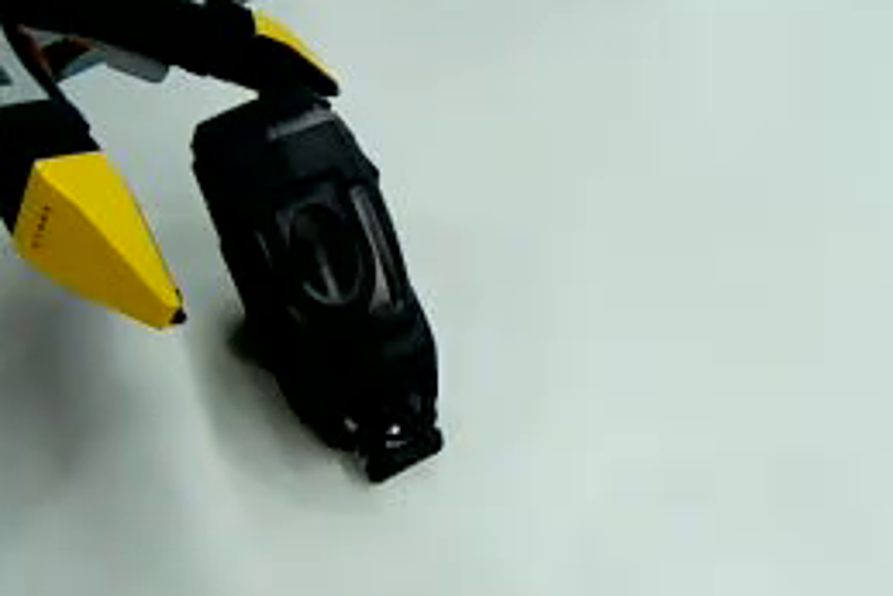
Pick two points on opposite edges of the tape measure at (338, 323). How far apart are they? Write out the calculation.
Actual span ≈ 11.2 cm
Edges: (259, 98), (392, 478)
Span in pixels = √((392 - 259)² + (478 - 98)²) = 403 px
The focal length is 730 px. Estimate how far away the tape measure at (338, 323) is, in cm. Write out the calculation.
Distance = focal length · actual span / span in pixels = 730 · 11.2 / 403 = 20.3 cm
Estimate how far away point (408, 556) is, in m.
0.187
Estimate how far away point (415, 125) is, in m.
0.342
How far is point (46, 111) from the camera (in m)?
0.162
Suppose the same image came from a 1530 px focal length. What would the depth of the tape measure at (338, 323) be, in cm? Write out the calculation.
Distance = focal length · actual span / span in pixels = 1530 · 11.2 / 403 = 42.5 cm
